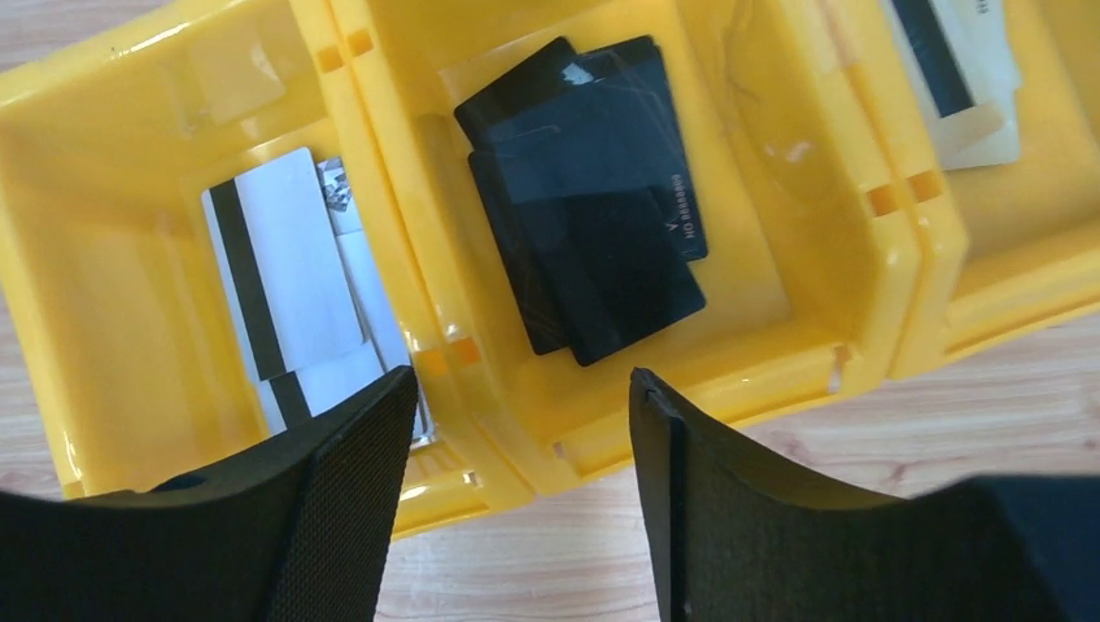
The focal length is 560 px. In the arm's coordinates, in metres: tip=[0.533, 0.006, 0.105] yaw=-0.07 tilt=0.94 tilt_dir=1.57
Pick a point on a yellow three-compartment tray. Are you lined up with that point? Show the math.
Yellow three-compartment tray: at (572, 436)
Spot straight below the gripper: (547, 371)
Gap right in the picture: about 0.011 m
Gap up in the picture: about -0.019 m
Picture right, in the arm's axes = (cos(yaw), sin(yaw)) = (cos(-0.07), sin(-0.07)) = (0.998, -0.070)
Picture up, in the arm's axes = (-sin(yaw), cos(yaw)) = (0.070, 0.998)
Move = gap right * picture right + gap up * picture up = 0.011 * (0.998, -0.070) + (-0.019) * (0.070, 0.998) = (0.010, -0.020) m
Target = tip + move = (0.533, 0.006) + (0.010, -0.020) = (0.543, -0.014) m
Distance to move = sqrt(0.010^2 + (-0.020)^2) = 0.022 m
Lined up (within 0.02 m)? 0.022 >= 0.02, so no
